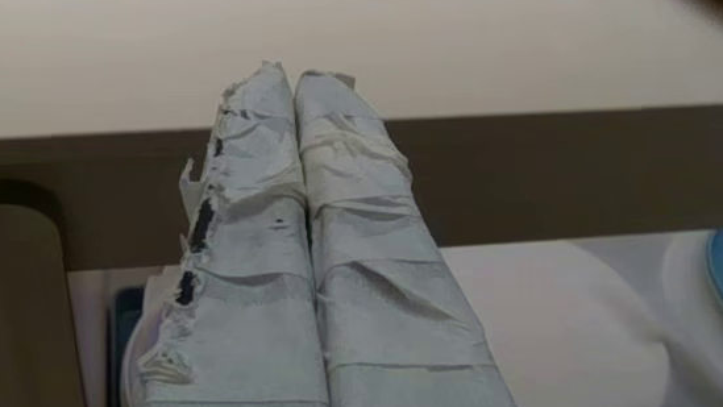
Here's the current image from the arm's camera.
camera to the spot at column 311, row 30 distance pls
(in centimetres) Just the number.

42.9

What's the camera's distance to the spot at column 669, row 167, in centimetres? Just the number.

45.6

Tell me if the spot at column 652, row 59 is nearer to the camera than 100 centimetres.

yep

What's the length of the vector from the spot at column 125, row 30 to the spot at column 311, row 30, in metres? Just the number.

0.092

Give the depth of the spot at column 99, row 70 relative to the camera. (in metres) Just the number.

0.384

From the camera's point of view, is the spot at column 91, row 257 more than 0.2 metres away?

yep

